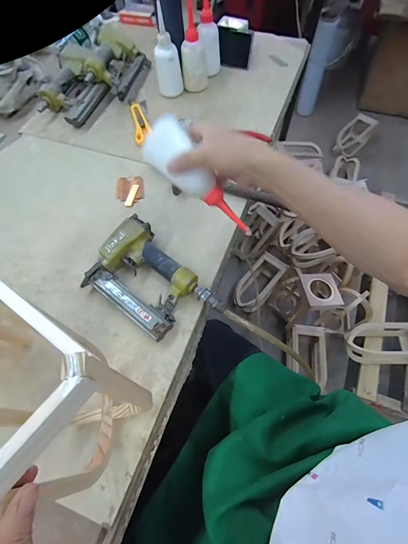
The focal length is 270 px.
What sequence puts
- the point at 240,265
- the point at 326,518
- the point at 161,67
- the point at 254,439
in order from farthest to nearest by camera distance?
the point at 240,265
the point at 161,67
the point at 254,439
the point at 326,518

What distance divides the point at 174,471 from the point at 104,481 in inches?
10.16

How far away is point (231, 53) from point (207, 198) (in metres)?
0.606

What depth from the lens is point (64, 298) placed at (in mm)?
473

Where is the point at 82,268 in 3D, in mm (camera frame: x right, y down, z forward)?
(-220, -3, 497)

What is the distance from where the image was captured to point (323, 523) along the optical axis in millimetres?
225

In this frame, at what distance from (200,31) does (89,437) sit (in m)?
0.903

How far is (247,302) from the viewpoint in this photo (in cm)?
110.7

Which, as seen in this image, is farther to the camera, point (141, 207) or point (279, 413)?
point (141, 207)

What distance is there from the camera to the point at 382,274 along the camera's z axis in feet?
0.952

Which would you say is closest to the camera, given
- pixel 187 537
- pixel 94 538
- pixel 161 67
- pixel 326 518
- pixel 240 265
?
pixel 326 518

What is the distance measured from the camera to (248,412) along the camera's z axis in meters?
0.464

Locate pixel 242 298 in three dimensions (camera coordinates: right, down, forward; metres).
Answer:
(0.171, 0.120, 1.160)

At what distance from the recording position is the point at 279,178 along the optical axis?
0.314m

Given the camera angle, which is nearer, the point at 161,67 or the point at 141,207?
the point at 141,207

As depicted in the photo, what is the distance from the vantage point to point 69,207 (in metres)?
0.566

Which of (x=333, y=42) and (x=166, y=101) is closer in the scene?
(x=166, y=101)

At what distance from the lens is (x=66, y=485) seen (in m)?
0.231

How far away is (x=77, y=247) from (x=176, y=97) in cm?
48.3

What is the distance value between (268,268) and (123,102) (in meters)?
0.837

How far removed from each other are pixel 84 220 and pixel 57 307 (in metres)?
0.184

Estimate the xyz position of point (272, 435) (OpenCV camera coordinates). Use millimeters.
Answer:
(111, 263, 406)

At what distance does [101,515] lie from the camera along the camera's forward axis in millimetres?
317
